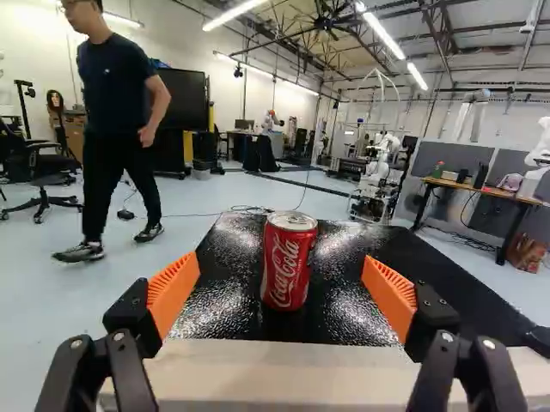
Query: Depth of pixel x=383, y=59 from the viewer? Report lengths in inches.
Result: About 264.4 in from the camera.
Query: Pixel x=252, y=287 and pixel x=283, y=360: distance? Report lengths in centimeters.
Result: 11.2 cm
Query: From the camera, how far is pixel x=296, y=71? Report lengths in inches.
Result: Looks like 295.0 in.
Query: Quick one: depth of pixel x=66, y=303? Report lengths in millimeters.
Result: The depth is 1096 mm.
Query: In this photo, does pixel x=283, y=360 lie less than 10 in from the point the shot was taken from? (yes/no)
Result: yes
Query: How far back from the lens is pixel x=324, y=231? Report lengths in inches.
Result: Maybe 18.7 in.
